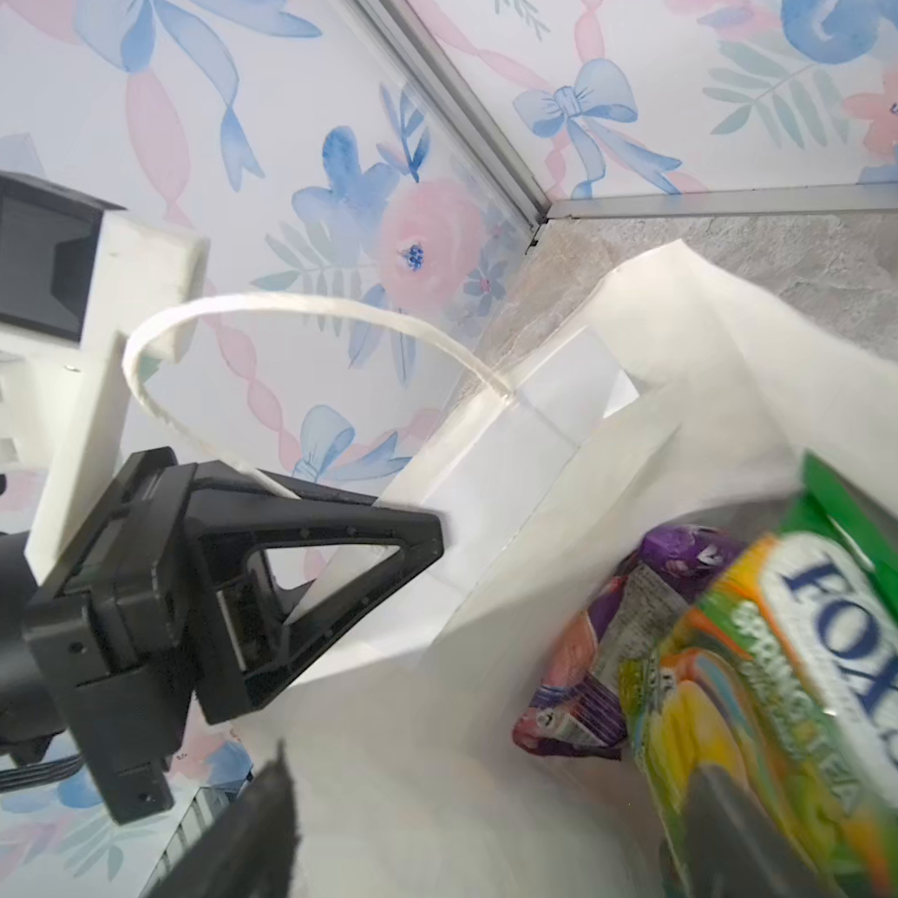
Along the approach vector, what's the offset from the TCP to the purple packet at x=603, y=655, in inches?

6.3 in

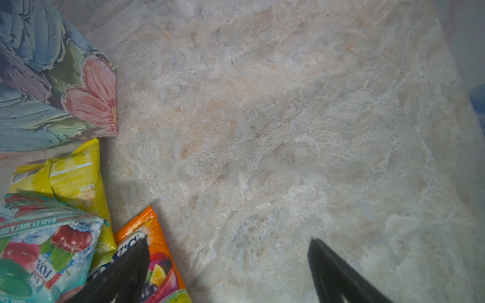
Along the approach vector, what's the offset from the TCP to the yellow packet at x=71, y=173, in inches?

4.4 in

